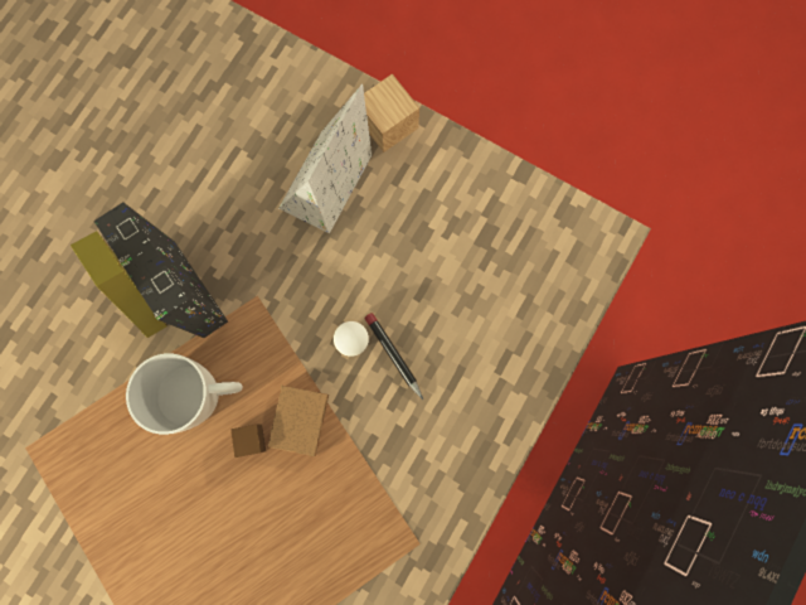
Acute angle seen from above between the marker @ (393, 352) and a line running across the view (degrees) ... 57°
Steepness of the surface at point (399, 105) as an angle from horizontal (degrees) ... 0°
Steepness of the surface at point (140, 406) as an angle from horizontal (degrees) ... 86°
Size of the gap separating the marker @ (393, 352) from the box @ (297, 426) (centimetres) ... 8.2cm
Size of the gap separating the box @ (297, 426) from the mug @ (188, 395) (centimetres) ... 4.2cm
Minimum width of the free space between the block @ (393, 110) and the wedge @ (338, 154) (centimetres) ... 1.5cm
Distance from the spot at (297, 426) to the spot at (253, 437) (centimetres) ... 4.9cm
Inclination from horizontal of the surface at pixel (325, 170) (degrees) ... 90°
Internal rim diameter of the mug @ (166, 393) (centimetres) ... 7.9cm
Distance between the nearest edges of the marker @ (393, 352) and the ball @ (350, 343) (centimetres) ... 0.9cm
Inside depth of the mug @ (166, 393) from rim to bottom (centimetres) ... 6.6cm
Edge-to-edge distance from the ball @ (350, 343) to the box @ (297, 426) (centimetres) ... 4.8cm
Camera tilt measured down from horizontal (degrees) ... 80°
